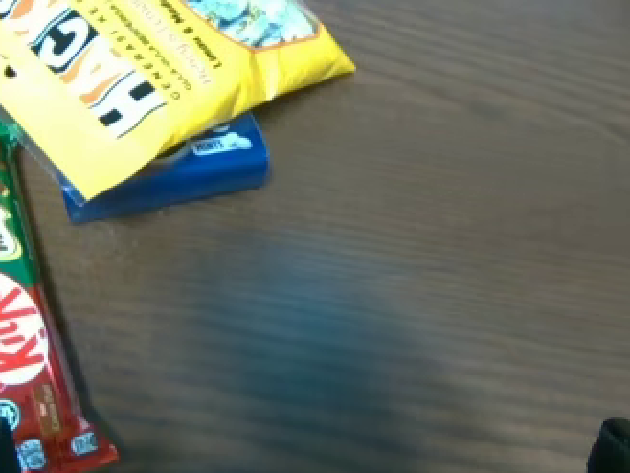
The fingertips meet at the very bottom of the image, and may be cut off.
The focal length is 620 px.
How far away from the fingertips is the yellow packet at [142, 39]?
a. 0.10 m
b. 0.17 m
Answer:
b.
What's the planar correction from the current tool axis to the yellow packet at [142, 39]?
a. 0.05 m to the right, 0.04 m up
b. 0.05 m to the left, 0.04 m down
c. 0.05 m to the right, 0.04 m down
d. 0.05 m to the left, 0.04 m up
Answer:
d.
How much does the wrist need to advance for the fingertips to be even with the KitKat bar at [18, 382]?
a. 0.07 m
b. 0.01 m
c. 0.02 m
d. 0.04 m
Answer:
a.
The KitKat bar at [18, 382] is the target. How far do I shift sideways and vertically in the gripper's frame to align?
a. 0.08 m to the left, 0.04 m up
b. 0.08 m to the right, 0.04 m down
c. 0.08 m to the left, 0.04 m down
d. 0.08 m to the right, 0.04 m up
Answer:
c.
